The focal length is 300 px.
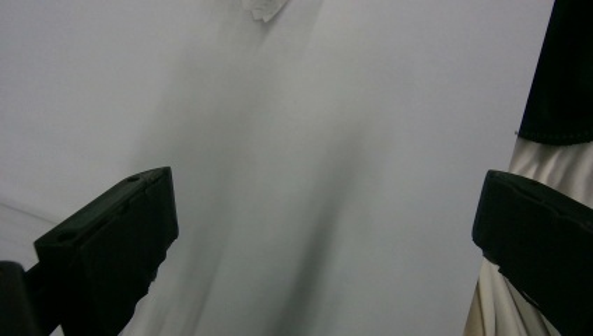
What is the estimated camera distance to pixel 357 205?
18.7cm

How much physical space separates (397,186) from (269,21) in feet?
0.446

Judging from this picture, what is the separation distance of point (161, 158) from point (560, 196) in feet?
0.619

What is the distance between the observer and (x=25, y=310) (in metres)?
0.047

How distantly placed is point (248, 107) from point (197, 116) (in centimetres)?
3.2

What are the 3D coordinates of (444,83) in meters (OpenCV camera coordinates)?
(0.096, -0.055, 0.196)

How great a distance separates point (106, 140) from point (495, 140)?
24.7 centimetres

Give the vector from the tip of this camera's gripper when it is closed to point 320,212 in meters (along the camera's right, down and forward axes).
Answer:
(0.005, 0.019, 0.073)

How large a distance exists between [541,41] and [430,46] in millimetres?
75

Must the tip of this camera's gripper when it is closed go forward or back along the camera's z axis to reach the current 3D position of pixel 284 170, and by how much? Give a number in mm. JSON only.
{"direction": "forward", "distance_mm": 76}

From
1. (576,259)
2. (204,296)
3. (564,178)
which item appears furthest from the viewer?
(564,178)

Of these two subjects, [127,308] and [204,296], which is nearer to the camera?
[127,308]

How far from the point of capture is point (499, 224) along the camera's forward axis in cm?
7.9

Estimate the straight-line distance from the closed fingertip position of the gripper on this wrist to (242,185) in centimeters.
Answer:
8.6

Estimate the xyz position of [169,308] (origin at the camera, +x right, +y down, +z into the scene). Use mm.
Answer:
(-75, 83, 179)

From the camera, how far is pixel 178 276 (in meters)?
0.181

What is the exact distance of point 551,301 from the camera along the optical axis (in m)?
0.067

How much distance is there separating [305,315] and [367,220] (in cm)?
6.8

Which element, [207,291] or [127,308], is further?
[207,291]

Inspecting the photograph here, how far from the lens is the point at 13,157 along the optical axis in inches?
7.44

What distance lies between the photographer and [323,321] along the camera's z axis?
0.180 m

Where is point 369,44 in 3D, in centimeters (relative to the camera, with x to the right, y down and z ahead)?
(4.8, -8.2, 19.9)

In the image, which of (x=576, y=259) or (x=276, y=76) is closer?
(x=576, y=259)

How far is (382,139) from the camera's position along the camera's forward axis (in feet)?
0.630

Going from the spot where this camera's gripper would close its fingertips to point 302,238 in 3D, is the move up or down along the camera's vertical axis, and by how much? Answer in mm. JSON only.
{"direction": "down", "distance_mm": 35}

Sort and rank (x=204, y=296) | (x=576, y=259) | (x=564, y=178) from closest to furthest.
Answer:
(x=576, y=259)
(x=204, y=296)
(x=564, y=178)

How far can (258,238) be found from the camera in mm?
184
